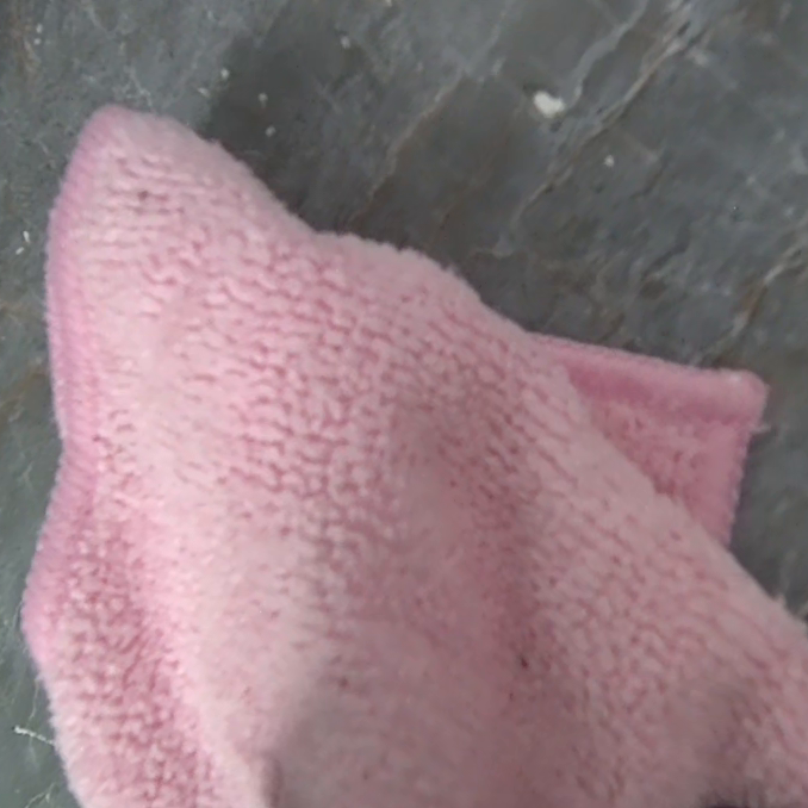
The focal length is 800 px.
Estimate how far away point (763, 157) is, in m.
0.097
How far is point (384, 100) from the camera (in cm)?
12.2
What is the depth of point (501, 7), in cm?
11.2
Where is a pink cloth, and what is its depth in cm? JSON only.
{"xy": [362, 492], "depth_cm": 9.6}
